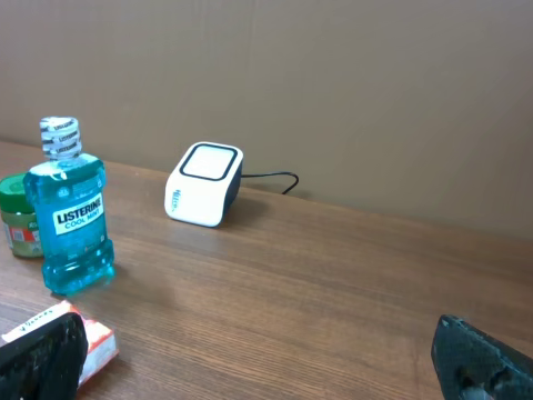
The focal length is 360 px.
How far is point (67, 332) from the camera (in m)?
0.086
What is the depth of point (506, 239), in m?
0.578
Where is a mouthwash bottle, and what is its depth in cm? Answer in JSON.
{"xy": [64, 182], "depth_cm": 32.4}
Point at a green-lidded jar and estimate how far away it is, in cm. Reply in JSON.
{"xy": [14, 207], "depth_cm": 38.3}
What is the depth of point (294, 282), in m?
0.422
